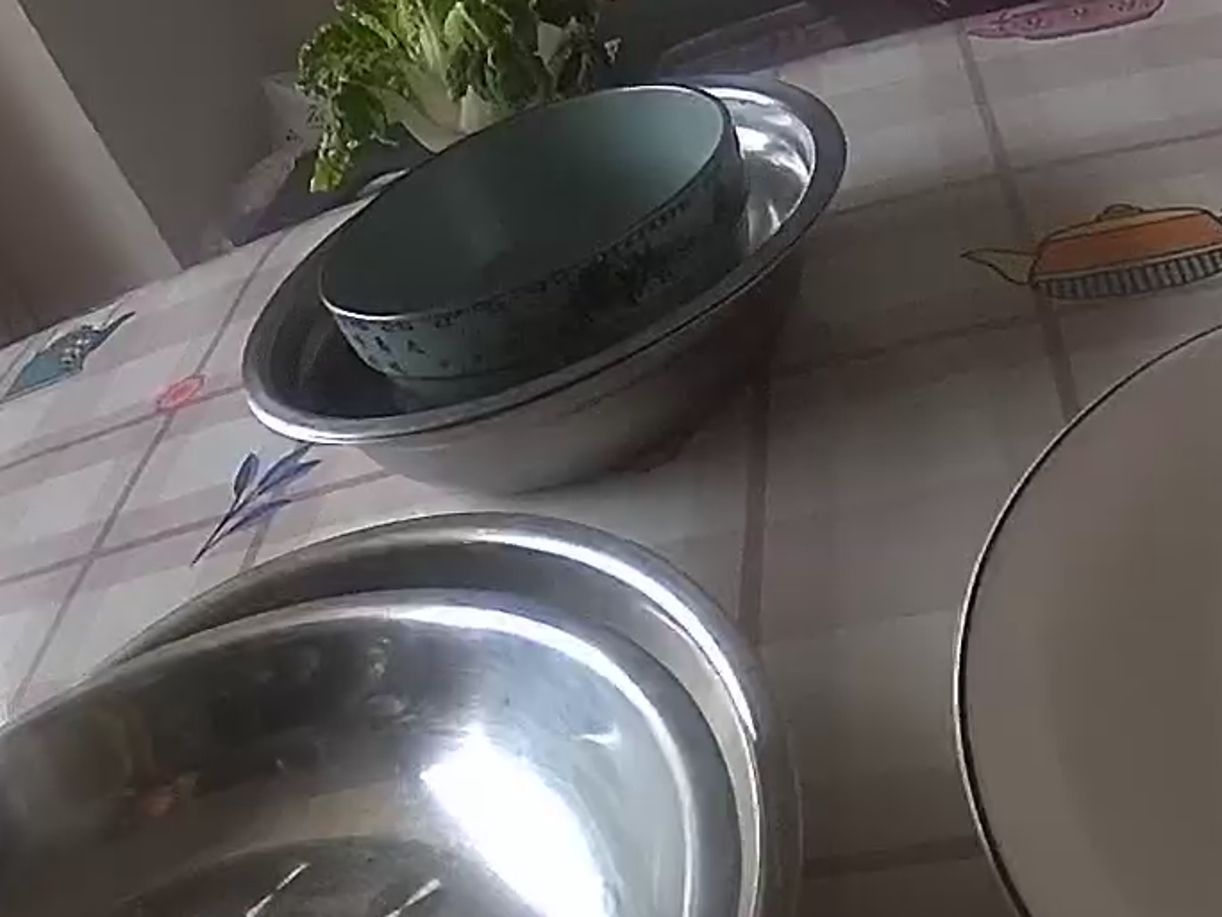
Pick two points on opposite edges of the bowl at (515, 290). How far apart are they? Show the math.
Actual size ~ 10.6 cm
Edges: (341, 331), (736, 147)
Size in the image = sqrt((736 - 341)**2 + (331 - 147)**2) = 436 px
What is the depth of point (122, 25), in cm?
167.4
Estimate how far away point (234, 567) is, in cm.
37.1
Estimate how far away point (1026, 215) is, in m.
0.35
